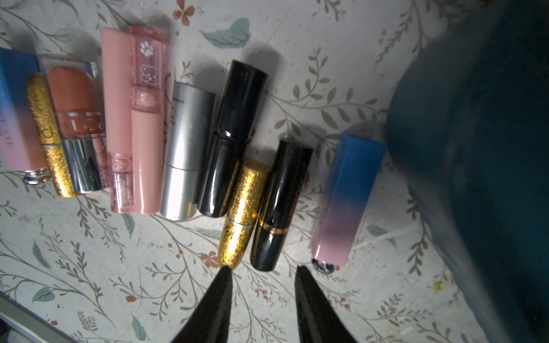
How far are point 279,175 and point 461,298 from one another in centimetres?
14.7

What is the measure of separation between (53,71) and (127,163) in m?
0.059

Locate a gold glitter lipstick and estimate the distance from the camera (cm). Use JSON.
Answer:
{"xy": [243, 213], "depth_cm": 11.6}

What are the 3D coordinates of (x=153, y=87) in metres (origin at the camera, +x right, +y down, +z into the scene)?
(-0.063, -0.042, 0.108)

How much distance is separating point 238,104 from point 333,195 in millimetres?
66

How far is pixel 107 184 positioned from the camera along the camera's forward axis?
128 mm

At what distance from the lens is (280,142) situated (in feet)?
0.343

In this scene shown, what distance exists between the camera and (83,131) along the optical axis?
0.115 metres

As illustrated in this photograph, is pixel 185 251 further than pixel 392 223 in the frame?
Yes

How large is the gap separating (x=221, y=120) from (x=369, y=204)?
0.101 m

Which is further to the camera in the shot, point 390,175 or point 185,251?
point 185,251

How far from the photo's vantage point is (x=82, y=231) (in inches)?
6.26

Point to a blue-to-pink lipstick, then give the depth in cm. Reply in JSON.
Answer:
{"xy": [348, 199], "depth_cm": 10.1}

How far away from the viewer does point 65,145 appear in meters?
0.116

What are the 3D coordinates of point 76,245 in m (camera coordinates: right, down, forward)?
(-0.162, 0.062, 0.164)

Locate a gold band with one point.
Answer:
[273,229]

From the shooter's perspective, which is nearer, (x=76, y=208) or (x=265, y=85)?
(x=265, y=85)

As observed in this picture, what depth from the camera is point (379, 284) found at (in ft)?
0.439

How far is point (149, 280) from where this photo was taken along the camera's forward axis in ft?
0.535

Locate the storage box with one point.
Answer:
(490, 148)

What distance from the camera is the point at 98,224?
155mm
